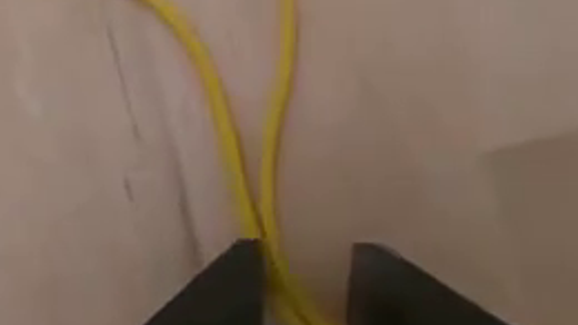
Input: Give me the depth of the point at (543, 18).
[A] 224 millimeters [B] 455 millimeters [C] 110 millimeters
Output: C
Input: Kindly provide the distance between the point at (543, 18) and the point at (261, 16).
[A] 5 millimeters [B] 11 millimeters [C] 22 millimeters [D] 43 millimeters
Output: D
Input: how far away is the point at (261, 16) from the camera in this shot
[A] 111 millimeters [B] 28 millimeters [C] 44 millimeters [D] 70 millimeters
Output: A
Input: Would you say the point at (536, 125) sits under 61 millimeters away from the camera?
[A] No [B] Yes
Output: A
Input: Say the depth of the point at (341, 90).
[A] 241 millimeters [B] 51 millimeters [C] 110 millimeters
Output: C
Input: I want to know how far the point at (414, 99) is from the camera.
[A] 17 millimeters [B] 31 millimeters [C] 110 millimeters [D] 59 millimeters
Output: C
